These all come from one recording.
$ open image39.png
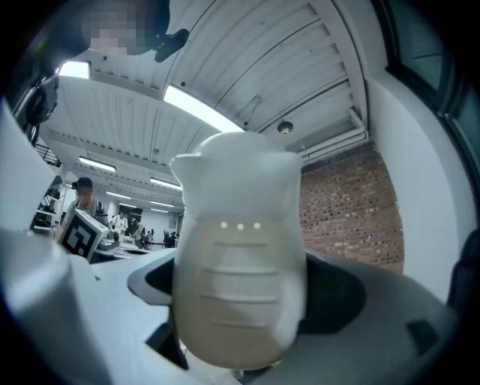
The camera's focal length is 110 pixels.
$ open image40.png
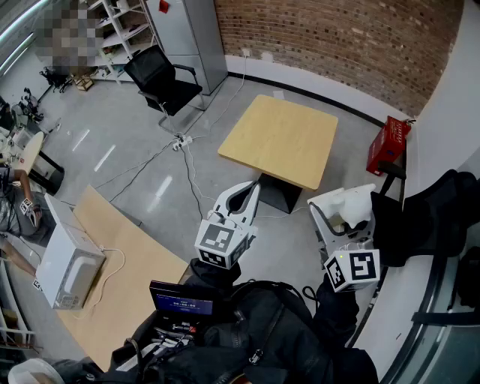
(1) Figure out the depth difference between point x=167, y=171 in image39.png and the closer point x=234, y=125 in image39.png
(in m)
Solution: Around 1.23 m.
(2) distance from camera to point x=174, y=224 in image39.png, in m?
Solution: Around 4.87 m.
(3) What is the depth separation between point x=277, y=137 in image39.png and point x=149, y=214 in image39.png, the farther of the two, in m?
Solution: Around 2.51 m.
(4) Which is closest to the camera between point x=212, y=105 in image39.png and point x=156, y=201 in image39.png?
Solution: Point x=212, y=105 in image39.png.
